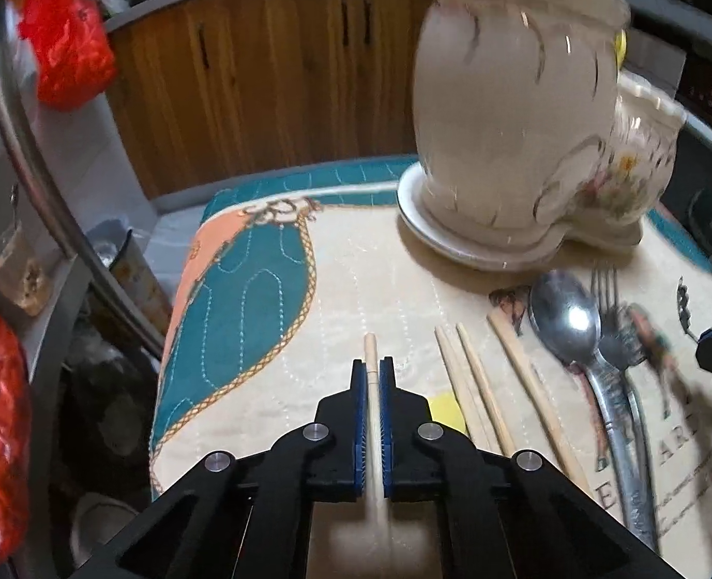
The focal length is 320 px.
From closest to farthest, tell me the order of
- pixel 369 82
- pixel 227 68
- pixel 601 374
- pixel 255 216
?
pixel 601 374, pixel 255 216, pixel 227 68, pixel 369 82

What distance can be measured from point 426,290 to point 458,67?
0.104 meters

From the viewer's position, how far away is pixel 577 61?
66 mm

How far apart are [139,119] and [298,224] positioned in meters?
0.991

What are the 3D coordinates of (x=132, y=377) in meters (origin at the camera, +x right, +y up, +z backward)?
(-0.415, -0.159, -0.466)

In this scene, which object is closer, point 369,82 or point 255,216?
point 255,216

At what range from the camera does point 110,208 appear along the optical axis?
2.464 feet

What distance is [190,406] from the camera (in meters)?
0.118

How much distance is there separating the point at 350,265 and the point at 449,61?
10.9cm

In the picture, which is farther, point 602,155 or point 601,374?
point 601,374

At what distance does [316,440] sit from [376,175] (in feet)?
0.629

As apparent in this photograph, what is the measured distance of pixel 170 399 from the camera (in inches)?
4.79

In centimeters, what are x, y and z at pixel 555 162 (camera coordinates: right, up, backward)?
(7.3, 4.8, -9.5)

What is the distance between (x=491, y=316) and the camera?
0.143m

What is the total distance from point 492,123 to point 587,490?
6.02 inches

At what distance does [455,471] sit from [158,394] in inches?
5.50

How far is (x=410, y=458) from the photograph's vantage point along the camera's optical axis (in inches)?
2.71

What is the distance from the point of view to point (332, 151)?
997 mm

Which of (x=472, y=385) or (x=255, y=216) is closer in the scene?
(x=472, y=385)

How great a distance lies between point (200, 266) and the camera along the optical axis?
172 mm

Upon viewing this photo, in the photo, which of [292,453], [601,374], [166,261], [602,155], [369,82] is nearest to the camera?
[292,453]

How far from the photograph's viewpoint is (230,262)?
0.551ft

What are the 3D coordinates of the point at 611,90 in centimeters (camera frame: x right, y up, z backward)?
(9.5, 7.7, -7.3)
